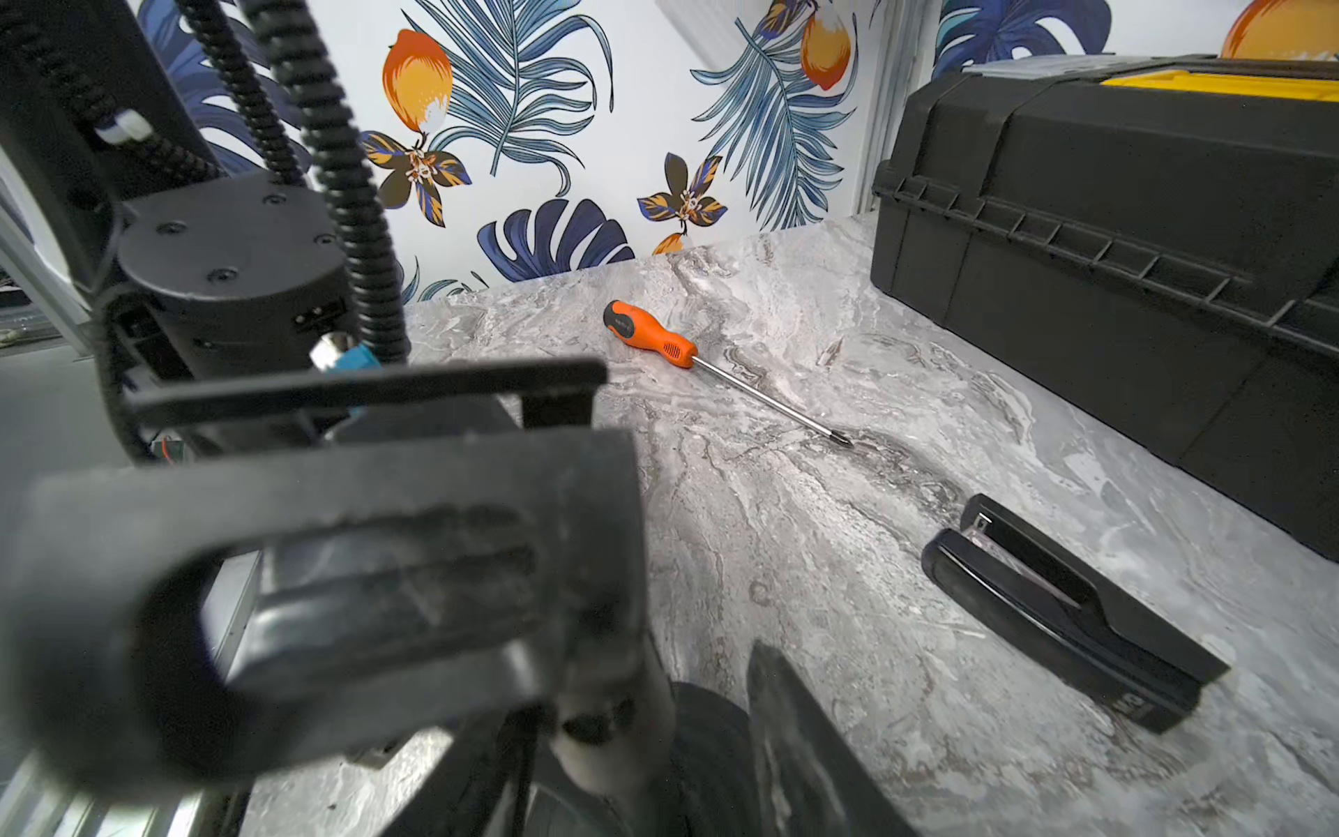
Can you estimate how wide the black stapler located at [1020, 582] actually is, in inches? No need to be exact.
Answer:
~2 inches
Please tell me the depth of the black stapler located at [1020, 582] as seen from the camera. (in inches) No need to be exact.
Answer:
~9 inches
